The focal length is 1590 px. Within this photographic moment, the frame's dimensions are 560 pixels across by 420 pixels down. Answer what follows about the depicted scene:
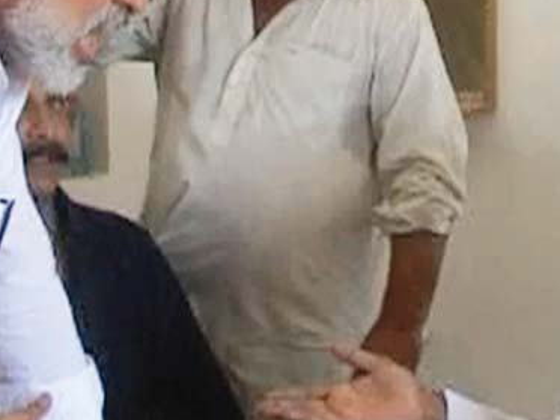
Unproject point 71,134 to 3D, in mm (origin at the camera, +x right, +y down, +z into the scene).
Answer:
(-404, -146, 3087)

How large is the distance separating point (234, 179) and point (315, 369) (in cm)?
37

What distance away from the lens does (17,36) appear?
66.8 inches

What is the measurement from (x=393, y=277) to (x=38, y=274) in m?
0.86

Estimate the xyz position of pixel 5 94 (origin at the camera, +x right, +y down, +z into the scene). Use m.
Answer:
(-0.30, -0.13, 1.75)

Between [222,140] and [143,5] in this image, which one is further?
[222,140]

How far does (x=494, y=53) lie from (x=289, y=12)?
0.71 metres

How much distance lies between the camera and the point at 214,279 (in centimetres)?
278

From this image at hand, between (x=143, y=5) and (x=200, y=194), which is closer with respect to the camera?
(x=143, y=5)

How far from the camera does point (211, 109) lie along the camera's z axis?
2.74 metres

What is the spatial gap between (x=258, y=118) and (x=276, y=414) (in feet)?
2.91

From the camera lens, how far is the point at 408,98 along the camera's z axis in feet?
8.73

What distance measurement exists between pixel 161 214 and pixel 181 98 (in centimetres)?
21

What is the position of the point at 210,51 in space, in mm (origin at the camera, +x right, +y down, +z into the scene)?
(-122, -276, 2768)

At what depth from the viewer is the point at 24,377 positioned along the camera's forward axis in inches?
77.3

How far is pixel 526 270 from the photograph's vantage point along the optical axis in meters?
3.33

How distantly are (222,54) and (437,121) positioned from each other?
40 cm

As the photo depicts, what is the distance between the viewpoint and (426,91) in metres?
2.66

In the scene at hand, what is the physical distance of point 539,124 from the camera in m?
3.23

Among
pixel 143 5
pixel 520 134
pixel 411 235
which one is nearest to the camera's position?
pixel 143 5

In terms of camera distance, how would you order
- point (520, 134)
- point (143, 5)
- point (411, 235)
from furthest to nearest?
point (520, 134)
point (411, 235)
point (143, 5)

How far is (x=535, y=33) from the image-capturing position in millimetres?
3227

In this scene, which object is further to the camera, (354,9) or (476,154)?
(476,154)
